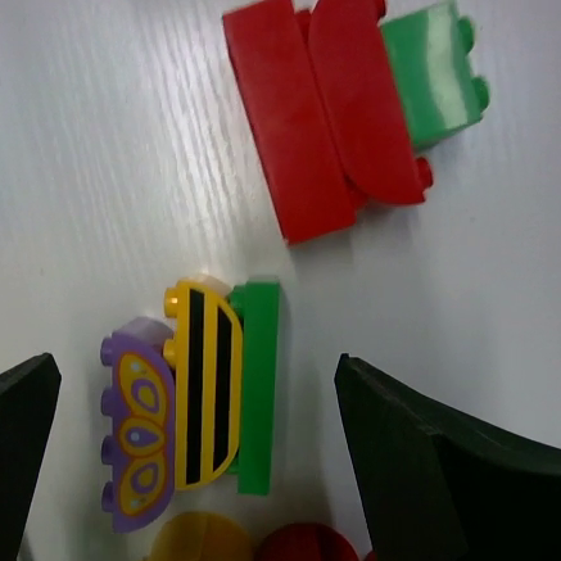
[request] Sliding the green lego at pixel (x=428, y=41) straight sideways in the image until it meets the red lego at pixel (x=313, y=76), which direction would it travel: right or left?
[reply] left
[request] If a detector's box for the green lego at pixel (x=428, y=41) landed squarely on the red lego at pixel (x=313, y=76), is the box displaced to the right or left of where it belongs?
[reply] left
